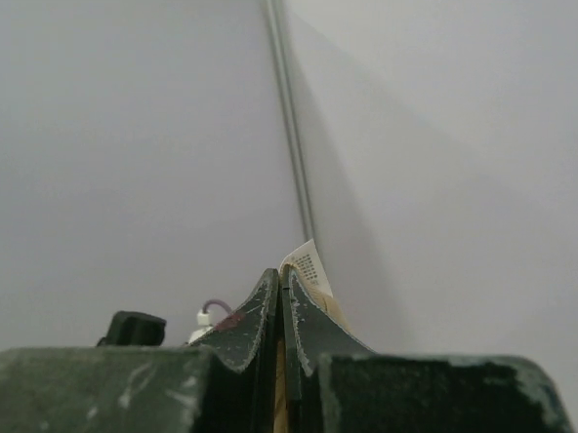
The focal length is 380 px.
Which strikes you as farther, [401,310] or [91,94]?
[401,310]

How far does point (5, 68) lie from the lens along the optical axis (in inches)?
25.09

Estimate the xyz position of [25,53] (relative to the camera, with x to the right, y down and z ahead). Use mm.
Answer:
(-446, -277, 651)

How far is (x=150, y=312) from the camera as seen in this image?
0.810 metres

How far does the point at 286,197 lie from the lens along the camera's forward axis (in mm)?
960

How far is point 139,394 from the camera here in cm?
3.1

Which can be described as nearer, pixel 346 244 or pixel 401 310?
pixel 401 310

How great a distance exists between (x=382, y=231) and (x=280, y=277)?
70.6cm

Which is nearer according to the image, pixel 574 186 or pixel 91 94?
pixel 574 186

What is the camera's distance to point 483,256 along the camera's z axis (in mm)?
629

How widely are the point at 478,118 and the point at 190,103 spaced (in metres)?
0.553

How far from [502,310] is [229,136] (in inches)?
25.13

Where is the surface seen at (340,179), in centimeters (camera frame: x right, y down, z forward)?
(11.7, -8.3, 87.5)

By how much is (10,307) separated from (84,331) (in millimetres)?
133

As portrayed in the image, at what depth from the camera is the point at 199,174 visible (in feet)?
2.735

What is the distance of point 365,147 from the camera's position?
78.3 cm

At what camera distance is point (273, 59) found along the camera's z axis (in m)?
0.893

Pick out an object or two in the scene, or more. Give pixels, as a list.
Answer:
- white label (307,264)
